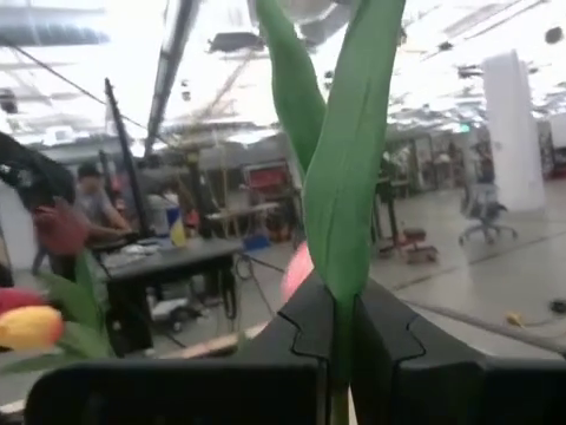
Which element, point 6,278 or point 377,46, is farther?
point 6,278

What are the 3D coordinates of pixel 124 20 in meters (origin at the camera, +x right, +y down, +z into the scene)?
(-1.345, -1.632, 3.295)

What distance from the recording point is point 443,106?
15.085 feet

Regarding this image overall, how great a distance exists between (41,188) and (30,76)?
4.355 meters

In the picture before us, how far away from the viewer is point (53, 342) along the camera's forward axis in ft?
0.933

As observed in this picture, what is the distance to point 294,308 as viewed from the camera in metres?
0.077

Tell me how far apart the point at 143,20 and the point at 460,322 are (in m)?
3.489

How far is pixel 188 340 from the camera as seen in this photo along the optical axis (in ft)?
10.333

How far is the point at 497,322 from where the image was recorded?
98.52 inches

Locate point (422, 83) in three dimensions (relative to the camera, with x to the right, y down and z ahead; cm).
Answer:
(173.3, -159.6, 465.2)

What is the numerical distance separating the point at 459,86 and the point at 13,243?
5.570 meters

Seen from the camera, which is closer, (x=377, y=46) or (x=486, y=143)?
(x=377, y=46)

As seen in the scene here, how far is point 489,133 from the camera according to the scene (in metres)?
4.420

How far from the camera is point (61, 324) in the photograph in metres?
0.291

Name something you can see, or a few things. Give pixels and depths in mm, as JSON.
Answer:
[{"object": "leaves", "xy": [347, 155], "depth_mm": 92}]

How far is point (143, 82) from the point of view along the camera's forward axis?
4.017m

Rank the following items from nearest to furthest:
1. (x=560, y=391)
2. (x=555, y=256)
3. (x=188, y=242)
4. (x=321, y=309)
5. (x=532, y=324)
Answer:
(x=560, y=391) → (x=321, y=309) → (x=188, y=242) → (x=532, y=324) → (x=555, y=256)

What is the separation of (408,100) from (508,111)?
3.771ft
